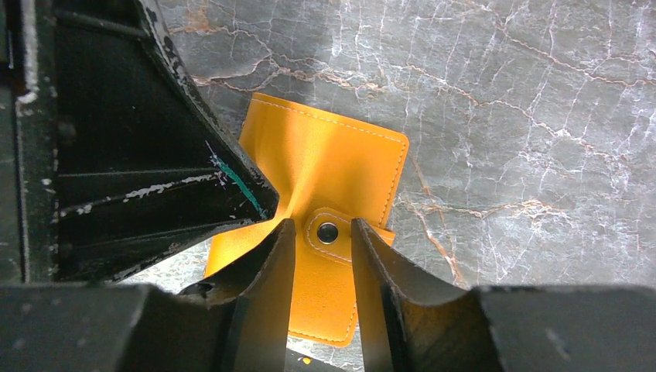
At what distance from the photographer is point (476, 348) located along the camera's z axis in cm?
3.2

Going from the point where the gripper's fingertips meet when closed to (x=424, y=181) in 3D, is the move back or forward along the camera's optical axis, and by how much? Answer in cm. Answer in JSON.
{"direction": "forward", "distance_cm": 2.0}

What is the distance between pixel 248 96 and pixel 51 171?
105mm

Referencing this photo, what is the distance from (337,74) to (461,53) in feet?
0.20

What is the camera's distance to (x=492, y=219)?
0.570 ft

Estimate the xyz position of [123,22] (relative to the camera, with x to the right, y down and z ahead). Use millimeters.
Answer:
(-41, -33, 67)

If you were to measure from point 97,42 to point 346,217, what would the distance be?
0.358 ft

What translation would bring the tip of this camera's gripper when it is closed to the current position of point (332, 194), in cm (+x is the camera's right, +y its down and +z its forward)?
(0.4, -1.4, 0.1)

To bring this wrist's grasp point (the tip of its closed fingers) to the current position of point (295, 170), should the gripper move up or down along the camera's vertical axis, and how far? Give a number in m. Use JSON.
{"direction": "up", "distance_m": 0.025}

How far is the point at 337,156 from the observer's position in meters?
0.15

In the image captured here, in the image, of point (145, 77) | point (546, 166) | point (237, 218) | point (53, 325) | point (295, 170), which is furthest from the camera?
point (546, 166)

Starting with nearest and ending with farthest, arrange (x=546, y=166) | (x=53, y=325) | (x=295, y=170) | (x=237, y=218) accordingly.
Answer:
(x=53, y=325)
(x=237, y=218)
(x=295, y=170)
(x=546, y=166)

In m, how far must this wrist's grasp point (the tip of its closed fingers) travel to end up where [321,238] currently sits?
0.006

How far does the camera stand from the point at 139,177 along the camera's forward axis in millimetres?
88

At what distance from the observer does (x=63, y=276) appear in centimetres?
7.9

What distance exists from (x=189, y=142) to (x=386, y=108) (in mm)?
100

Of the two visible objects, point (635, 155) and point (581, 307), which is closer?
point (581, 307)

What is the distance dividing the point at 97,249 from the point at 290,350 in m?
0.12

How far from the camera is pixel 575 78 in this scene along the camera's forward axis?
0.17 metres

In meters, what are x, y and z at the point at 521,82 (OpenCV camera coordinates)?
(0.097, -0.052, 0.166)

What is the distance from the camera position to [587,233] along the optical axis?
178 millimetres

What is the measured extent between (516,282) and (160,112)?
0.611 feet

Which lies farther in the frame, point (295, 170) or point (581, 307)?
point (295, 170)

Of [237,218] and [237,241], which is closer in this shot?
[237,218]

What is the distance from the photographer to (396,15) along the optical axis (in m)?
0.16

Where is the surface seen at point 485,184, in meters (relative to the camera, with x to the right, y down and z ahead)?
(0.082, -0.001, 0.171)

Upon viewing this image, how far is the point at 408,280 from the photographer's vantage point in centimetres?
8.0
